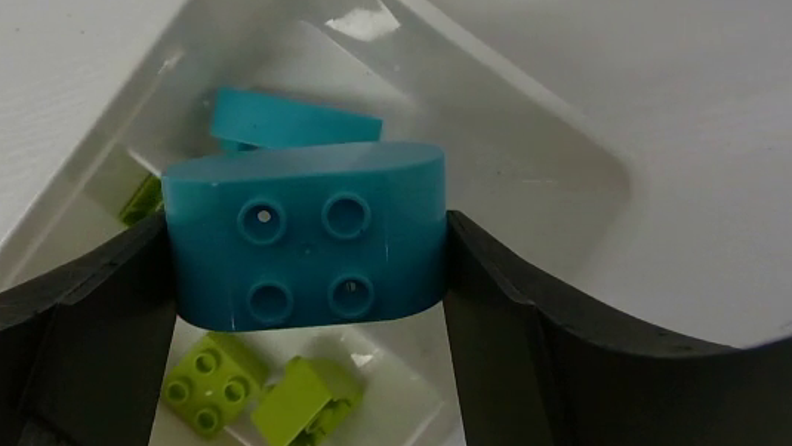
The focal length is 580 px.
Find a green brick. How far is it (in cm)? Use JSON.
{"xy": [221, 375], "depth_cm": 23.1}
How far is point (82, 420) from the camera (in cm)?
8.8
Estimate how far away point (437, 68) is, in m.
0.19
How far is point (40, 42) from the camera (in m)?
0.26
